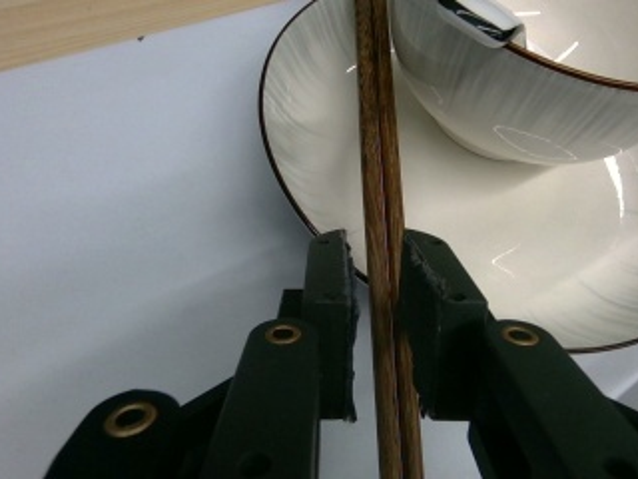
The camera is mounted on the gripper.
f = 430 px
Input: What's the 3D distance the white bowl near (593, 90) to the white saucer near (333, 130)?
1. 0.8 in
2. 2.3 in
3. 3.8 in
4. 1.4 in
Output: 3. 3.8 in
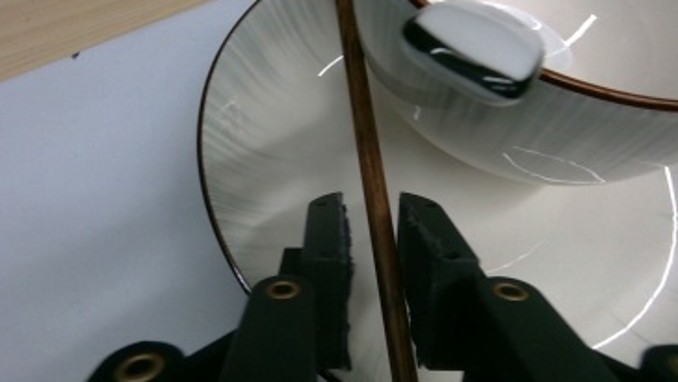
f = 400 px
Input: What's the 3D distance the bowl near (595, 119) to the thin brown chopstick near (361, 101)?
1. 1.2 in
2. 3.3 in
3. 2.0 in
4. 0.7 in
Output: 3. 2.0 in
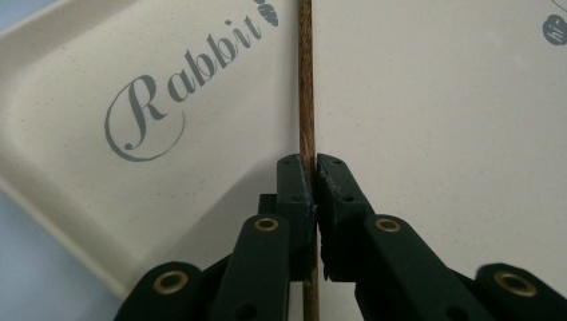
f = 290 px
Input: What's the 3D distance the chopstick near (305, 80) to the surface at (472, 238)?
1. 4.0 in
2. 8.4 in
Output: 1. 4.0 in
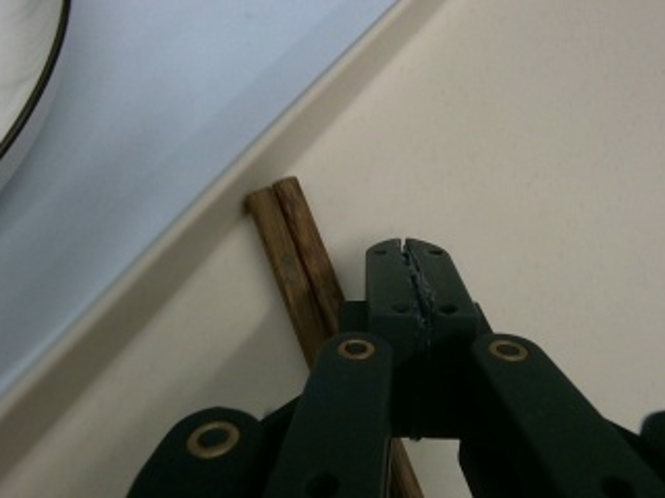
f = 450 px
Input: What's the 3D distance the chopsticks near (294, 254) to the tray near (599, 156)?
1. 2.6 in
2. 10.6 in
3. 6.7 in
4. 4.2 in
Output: 4. 4.2 in
